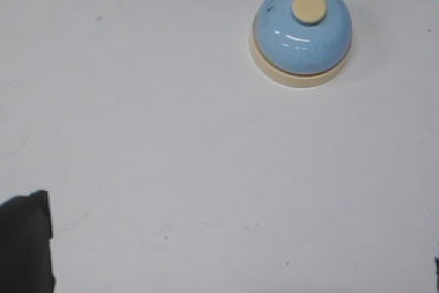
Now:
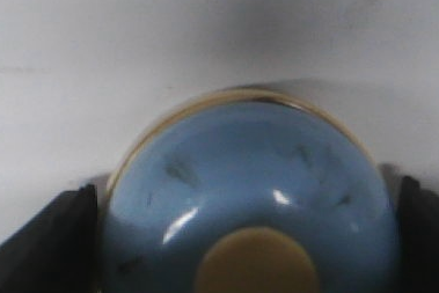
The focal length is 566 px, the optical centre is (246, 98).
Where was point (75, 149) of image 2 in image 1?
[237, 12]
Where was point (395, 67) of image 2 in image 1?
out of view
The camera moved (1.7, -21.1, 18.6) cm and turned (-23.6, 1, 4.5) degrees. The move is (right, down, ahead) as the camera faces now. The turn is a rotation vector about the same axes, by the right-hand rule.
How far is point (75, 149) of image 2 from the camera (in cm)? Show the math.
Same point in image 1: (237, 12)
Lens distortion: small
Corrected for the turn = (237, 12) rotated by (23.6, -1, -4.5) degrees = (206, -257)
Shift in y = -257 - 149 = -406 px
Pixels from centre = -257 - 98 = -355 px
Depth = (focal length * move down - pixels from centre * move ahead) / shift = (566 * (-21.1) - (-355) * 18.6) / (-406) = (-11942.6 - (-6603)) / (-406) = -5339.6 / (-406) = 13.2 cm
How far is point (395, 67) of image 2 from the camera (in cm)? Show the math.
Same point in image 1: out of view, so can't triangulate
Depth ~ 13.5 cm
